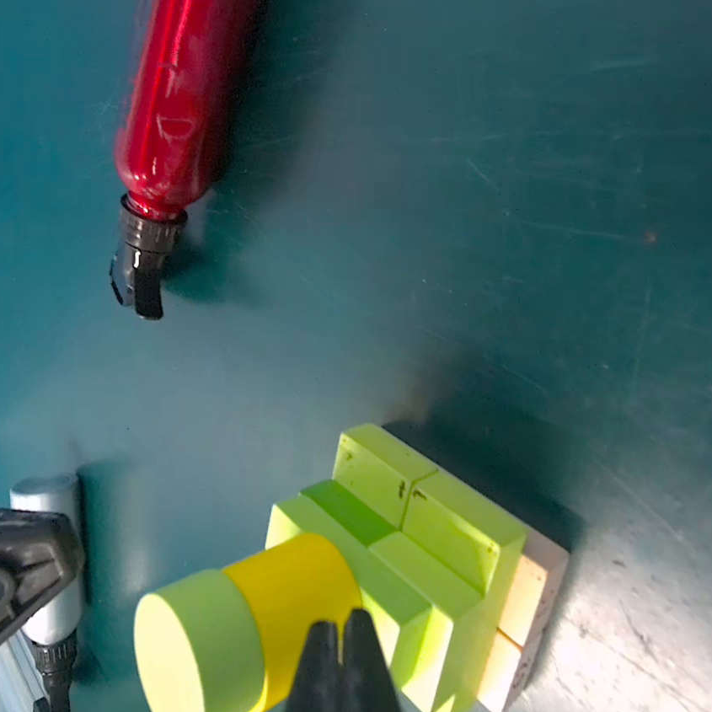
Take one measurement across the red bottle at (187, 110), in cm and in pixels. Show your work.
True span ≈ 4.1 cm
Edge pixels: (129, 101), (230, 118)
Apparent span = √((230 − 129)² + (118 − 101)²) = 102 px
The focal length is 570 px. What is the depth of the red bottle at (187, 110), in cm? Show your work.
Depth = focal length × true span ÷ apparent span = 570 × 4.1 ÷ 102 = 22.9 cm
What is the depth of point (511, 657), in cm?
16.1
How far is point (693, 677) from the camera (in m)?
0.140
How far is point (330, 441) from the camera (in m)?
0.230
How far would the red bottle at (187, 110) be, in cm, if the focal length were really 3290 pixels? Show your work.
Depth = focal length × true span ÷ apparent span = 3290 × 4.1 ÷ 102 = 132.2 cm
